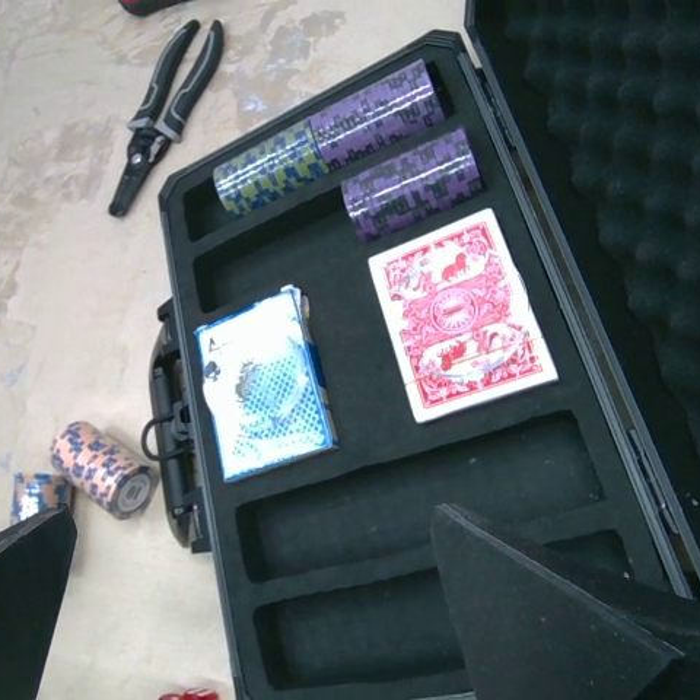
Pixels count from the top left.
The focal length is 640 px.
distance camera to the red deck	12 inches
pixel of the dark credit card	not in view
